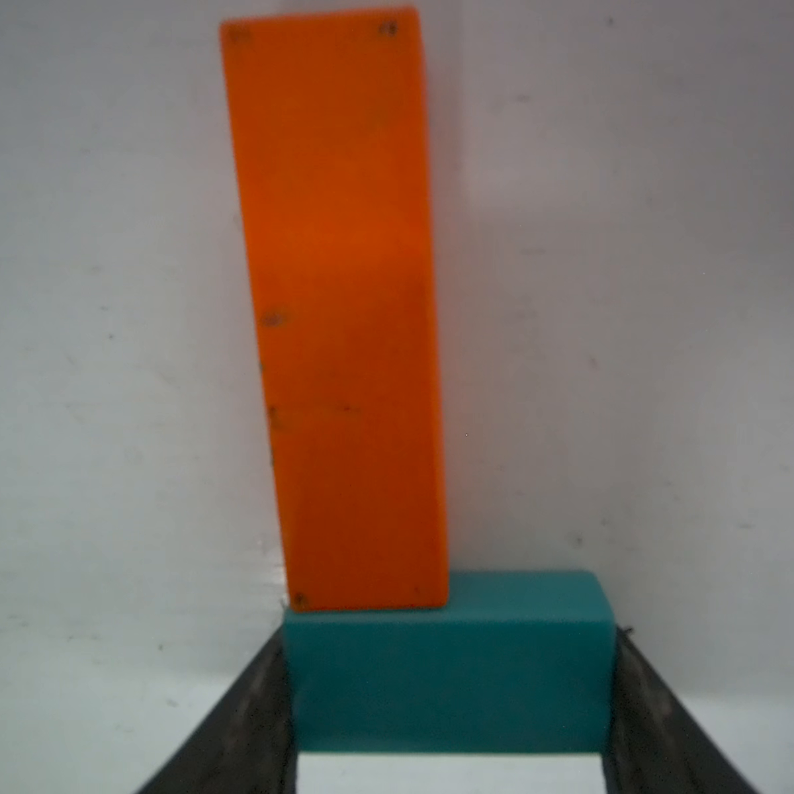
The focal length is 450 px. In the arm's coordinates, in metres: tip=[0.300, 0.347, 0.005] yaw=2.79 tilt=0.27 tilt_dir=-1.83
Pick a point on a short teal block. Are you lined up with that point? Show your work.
Short teal block: at (448, 679)
Spot straight below the gripper: (440, 650)
Offset right in the image ≈ 0.002 m
Offset up in the image ≈ 0.007 m (as if seen from straight overhead; perspective puts the point's pixel below the landing spot)
Image right, in the arm's axes = (cos(yaw), sin(yaw)) = (cos(2.79), sin(2.79)) = (-0.939, 0.344)
Image up, in the arm's axes = (-sin(yaw), cos(yaw)) = (-0.344, -0.939)
Move = offset right × image right + offset up × image up = 0.002 × (-0.939, 0.344) + 0.007 × (-0.344, -0.939) = (-0.004, -0.006) m
Goal = tip + move = (0.300, 0.347) + (-0.004, -0.006) = (0.296, 0.341) m
Distance to move = √((-0.004)² + (-0.006)²) = 0.007 m
Lined up (within 0.02 m)? 0.007 < 0.02, so yes
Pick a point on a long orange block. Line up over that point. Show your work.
Long orange block: at (343, 309)
Spot straight below the gripper: (440, 650)
Offset right in the image ≈ -0.015 m
Offset up in the image ≈ 0.067 m
Image right, in the arm's axes = (cos(yaw), sin(yaw)) = (cos(2.79), sin(2.79)) = (-0.939, 0.344)
Image up, in the arm's axes = (-sin(yaw), cos(yaw)) = (-0.344, -0.939)
Move = offset right × image right + offset up × image up = -0.015 × (-0.939, 0.344) + 0.067 × (-0.344, -0.939) = (-0.009, -0.068) m
Goal = tip + move = (0.300, 0.347) + (-0.009, -0.068) = (0.291, 0.279) m
Distance to move = √((-0.009)² + (-0.068)²) = 0.069 m
Lined up before the move (within 0.02 m)? 0.069 ≥ 0.02, so no
